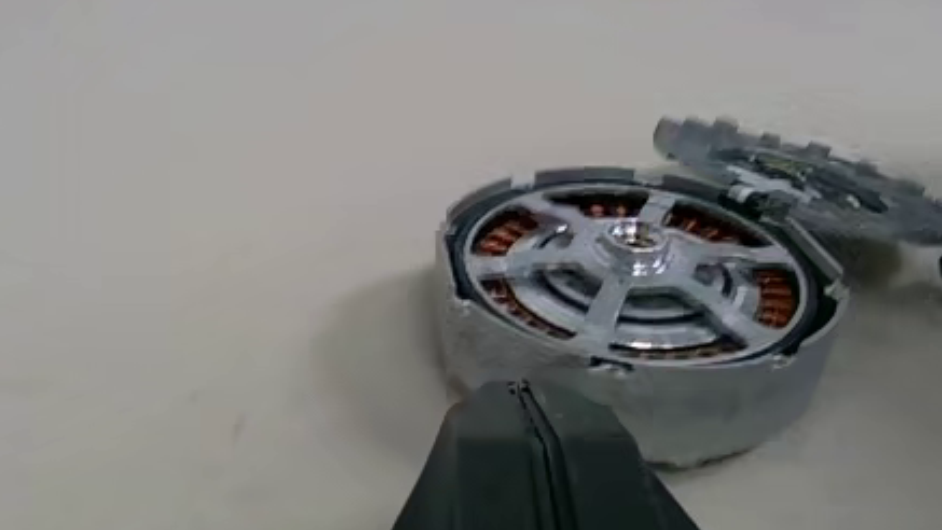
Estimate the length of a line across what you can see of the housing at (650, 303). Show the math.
Real size ≈ 8.9 cm
Endpoints: (445, 222), (821, 371)
Apparent size = √((821 − 445)² + (371 − 222)²) = 404 px
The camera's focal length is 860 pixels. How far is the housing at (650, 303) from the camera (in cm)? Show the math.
Depth = focal length × real size / apparent size = 860 × 8.9 / 404 = 18.9 cm
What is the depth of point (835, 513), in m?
0.16
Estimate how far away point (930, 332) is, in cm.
21.7
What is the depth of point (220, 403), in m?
0.18
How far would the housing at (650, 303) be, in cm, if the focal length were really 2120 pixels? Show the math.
Depth = focal length × real size / apparent size = 2120 × 8.9 / 404 = 46.7 cm
